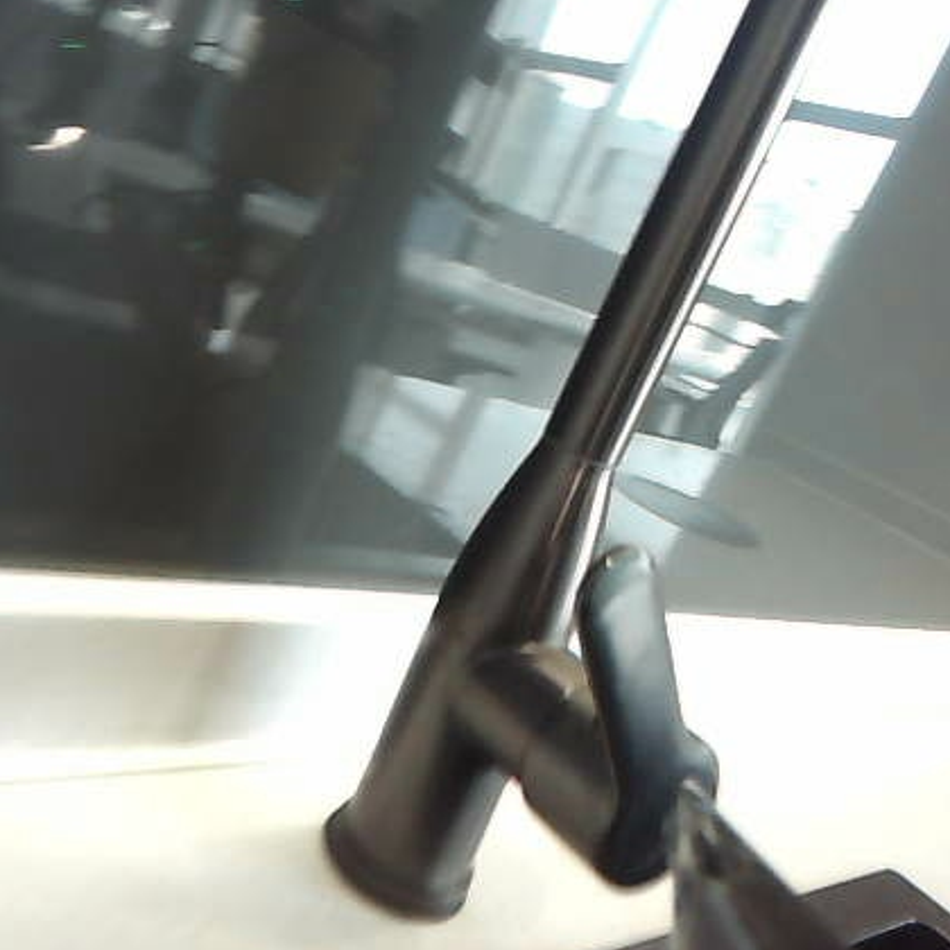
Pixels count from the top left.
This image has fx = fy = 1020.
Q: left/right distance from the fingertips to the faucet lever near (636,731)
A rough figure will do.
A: 64 mm to the right.
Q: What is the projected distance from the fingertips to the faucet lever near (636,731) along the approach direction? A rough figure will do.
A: 107 mm.
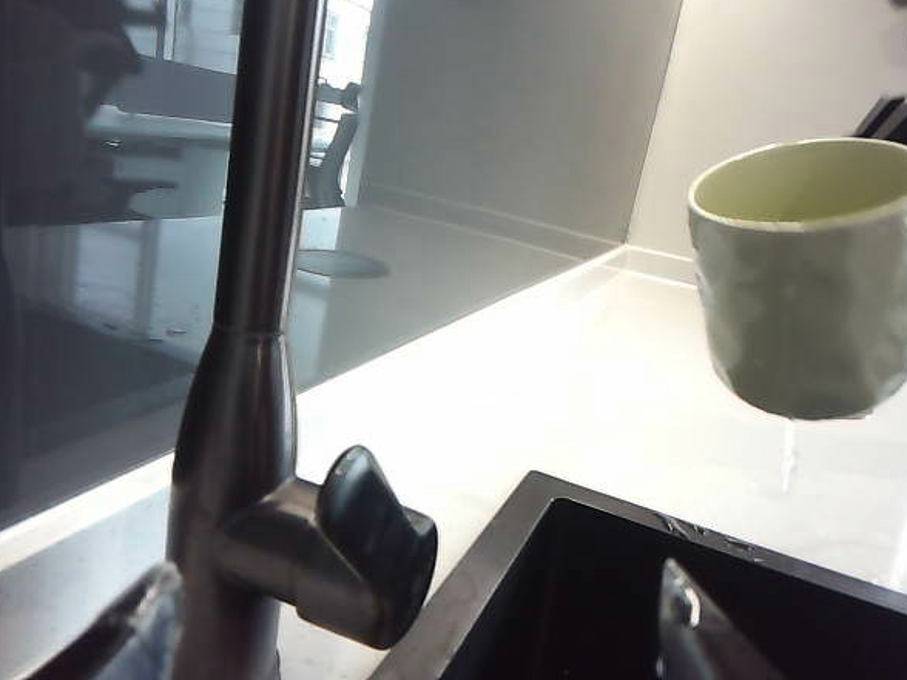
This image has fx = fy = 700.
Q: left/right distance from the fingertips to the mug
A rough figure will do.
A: 133 mm to the right.
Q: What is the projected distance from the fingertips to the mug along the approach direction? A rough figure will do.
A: 174 mm.
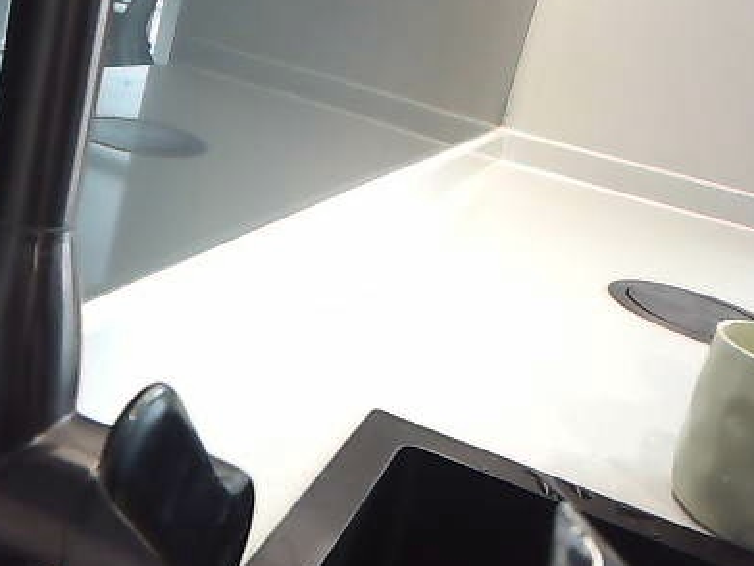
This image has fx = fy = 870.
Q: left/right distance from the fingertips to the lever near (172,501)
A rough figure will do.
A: 24 mm to the left.
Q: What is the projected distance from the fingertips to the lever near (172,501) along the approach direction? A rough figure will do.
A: 61 mm.
